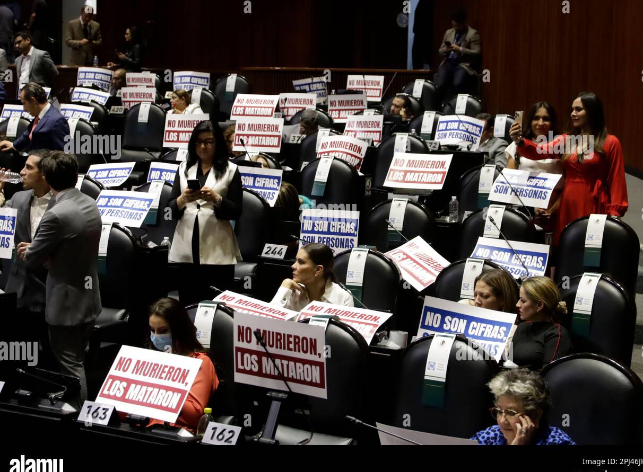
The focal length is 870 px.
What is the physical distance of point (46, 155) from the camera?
4441mm

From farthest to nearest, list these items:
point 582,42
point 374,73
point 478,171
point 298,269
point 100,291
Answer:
point 374,73
point 582,42
point 478,171
point 100,291
point 298,269

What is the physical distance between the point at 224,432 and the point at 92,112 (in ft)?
20.7

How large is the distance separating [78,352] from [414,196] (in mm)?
3102

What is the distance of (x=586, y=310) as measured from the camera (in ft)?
12.8

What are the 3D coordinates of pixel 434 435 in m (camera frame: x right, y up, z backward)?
(0.34, -0.59, -2.58)

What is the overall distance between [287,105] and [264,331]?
6.57 m

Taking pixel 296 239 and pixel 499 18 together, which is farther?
pixel 499 18

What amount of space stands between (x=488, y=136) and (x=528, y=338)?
4.27 m

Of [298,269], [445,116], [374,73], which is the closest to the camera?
[298,269]

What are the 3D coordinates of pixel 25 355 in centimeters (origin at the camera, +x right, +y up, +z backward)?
(-146, -59, -429)

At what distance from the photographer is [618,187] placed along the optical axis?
16.8ft

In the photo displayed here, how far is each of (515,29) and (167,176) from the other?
5753mm

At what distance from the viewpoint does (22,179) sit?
4.83 meters

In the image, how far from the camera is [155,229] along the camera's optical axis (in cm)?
579

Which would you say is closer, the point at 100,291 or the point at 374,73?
the point at 100,291

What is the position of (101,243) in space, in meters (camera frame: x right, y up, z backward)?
(-1.24, -0.04, -4.91)

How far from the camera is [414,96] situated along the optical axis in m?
10.3

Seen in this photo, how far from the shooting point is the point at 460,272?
14.2 feet

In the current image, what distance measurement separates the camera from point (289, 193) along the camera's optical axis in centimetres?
597

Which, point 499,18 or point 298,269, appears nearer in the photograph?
point 298,269

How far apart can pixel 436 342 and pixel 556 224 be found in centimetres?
236

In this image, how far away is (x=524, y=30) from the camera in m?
10.1
